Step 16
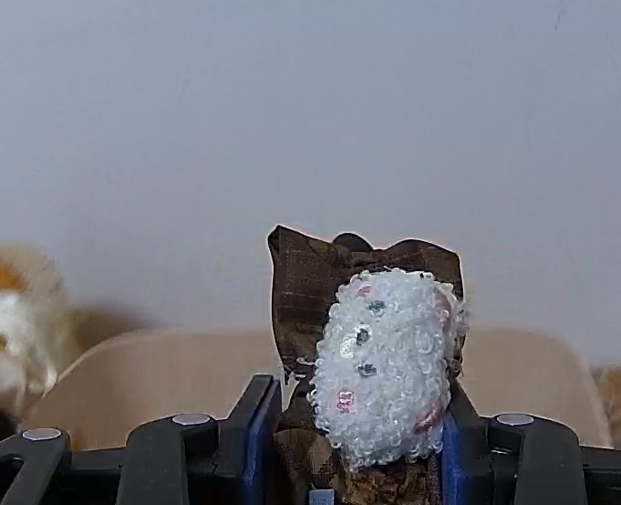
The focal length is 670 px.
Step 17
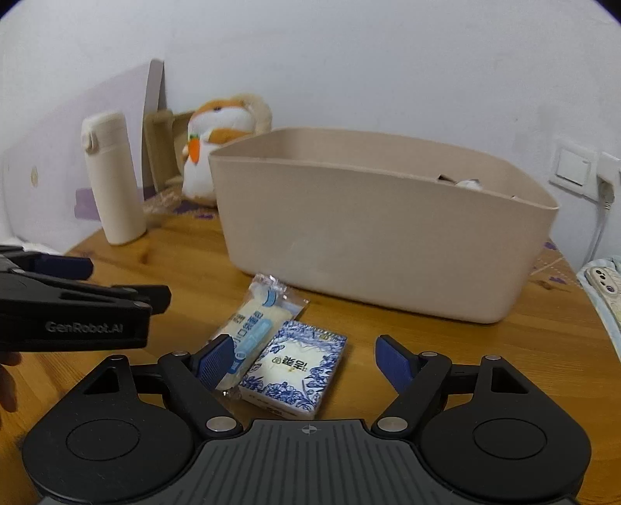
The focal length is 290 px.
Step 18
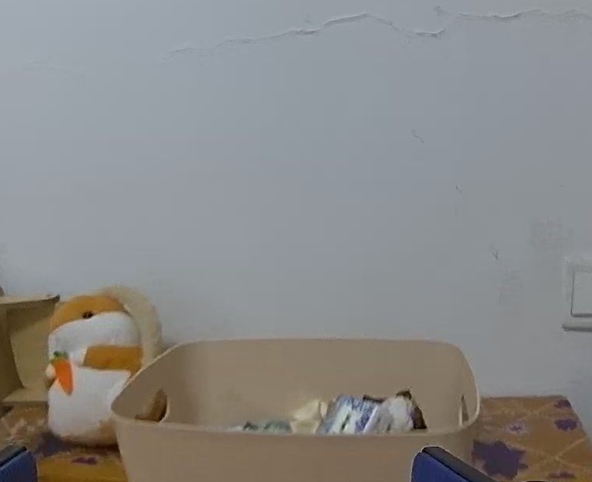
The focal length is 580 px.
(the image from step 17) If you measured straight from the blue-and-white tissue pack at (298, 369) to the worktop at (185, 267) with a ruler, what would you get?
~19.3 cm
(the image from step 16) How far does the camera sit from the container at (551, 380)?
~35.3 cm
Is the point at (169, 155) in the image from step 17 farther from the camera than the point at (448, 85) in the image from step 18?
no
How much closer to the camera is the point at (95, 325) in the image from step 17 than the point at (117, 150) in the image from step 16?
43.5 cm
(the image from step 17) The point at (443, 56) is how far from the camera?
~32.8 cm
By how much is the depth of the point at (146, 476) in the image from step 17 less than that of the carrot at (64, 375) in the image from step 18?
55.3 cm
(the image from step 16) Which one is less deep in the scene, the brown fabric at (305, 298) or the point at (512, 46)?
the brown fabric at (305, 298)
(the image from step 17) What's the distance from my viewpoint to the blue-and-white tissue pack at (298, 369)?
~16.8 cm
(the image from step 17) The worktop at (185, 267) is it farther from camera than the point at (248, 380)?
yes
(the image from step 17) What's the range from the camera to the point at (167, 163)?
~54.7 cm
